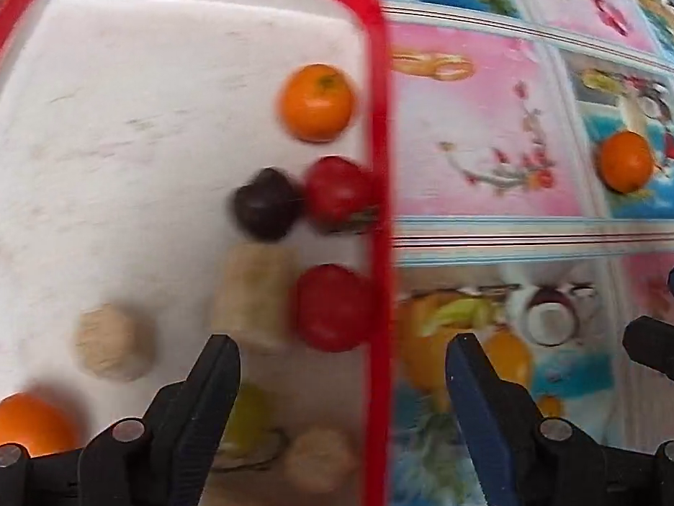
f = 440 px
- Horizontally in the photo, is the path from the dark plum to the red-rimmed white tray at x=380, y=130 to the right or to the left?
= right
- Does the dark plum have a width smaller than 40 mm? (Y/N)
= Y
